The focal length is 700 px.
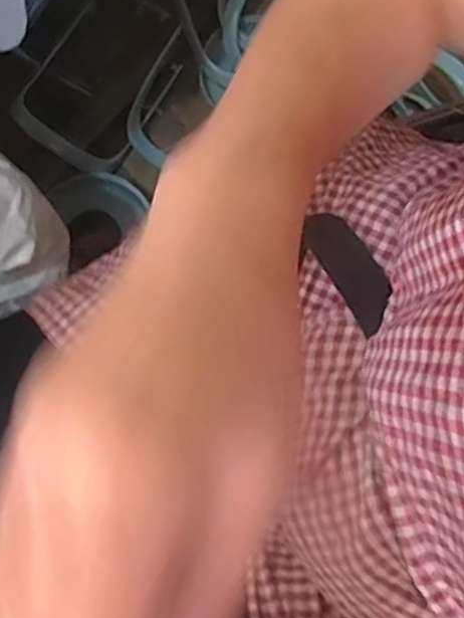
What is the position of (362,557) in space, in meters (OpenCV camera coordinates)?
(0.067, 0.127, 0.410)

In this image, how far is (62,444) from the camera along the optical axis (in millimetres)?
181

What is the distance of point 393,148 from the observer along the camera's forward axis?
1.700 ft

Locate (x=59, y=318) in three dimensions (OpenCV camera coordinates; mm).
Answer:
(-112, 4, 450)

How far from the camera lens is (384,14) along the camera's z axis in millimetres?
279

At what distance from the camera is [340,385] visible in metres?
0.416

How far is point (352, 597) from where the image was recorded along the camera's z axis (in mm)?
430

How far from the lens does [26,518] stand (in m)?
0.189

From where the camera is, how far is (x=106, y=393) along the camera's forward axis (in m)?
0.176

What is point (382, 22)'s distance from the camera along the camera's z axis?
279 mm

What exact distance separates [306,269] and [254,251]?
0.253 metres

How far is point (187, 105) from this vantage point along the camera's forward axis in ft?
3.058

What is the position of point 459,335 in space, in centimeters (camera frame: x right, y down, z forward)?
(8.2, 0.7, 27.2)
